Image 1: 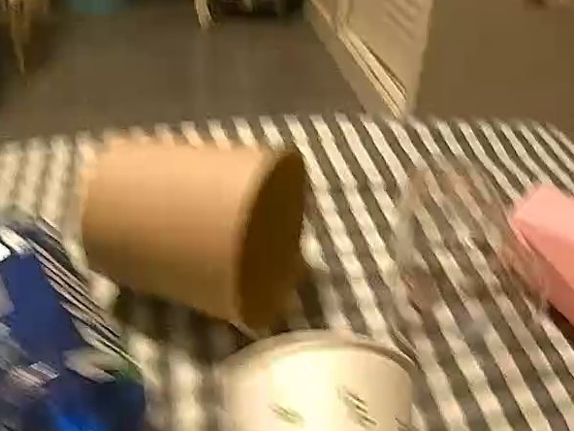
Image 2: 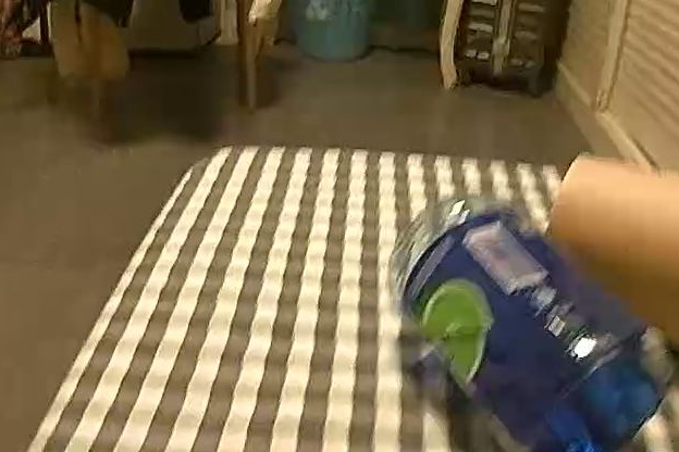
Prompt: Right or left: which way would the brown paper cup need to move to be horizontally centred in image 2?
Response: left

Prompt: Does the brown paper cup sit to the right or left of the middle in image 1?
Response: left

